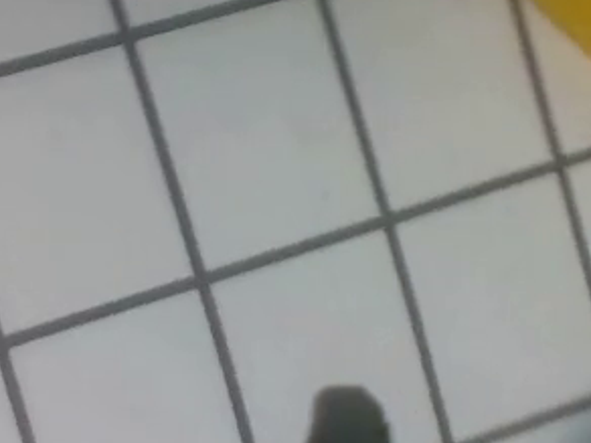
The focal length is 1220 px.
Prompt: How far does the camera sit from point column 375, row 162?
A: 49.3 cm B: 13.0 cm C: 96.0 cm D: 25.3 cm
Response: D

Prompt: Camera distance of point column 256, row 193?
A: 5.4 cm B: 24.6 cm C: 11.6 cm
Response: B

Prompt: How far from the camera would you say point column 462, row 73 is?
A: 25.9 cm B: 14.2 cm C: 47.5 cm
Response: A

Prompt: How far is point column 419, row 57 from me, looking through this camera?
A: 5.5 cm B: 55.5 cm C: 11.9 cm D: 25.7 cm
Response: D

Prompt: How far from the camera would you say point column 298, row 395 is?
A: 24.7 cm B: 66.0 cm C: 107.9 cm D: 40.4 cm
Response: A

